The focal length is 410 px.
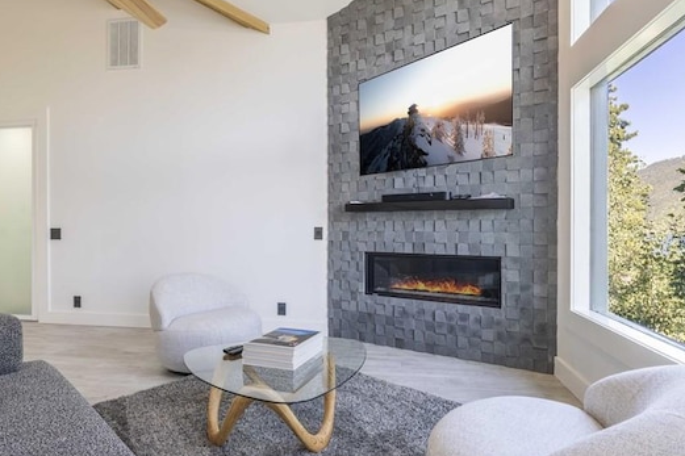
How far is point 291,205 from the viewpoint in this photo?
3.94 m

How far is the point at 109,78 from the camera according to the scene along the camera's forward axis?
14.0 feet

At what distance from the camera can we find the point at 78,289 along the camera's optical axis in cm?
422

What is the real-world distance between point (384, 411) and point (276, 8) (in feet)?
11.3

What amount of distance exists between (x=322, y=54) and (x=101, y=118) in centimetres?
240

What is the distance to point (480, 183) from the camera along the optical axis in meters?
3.13

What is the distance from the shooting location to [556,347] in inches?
109

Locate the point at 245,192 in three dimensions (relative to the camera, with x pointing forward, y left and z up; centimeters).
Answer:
(404, 96, 35)

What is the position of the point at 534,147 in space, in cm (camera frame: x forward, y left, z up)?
(290, -131, 55)

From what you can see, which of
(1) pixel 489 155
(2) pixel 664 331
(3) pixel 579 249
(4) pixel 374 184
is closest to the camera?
(2) pixel 664 331

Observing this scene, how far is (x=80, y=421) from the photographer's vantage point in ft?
3.90

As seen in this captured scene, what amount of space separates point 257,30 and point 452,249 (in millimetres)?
2781

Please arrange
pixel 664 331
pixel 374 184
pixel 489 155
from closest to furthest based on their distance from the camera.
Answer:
pixel 664 331, pixel 489 155, pixel 374 184

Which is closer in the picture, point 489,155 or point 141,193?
point 489,155

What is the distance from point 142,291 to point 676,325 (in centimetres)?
422

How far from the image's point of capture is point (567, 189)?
104 inches

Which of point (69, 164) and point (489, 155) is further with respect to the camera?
point (69, 164)

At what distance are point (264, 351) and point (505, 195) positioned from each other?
2.12 meters

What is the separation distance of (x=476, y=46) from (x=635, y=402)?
269 cm

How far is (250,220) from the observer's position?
402cm

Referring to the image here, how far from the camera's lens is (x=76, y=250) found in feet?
13.9

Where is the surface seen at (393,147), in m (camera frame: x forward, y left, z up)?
(3.58, -0.44, 0.68)

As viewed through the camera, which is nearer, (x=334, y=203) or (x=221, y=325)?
(x=221, y=325)
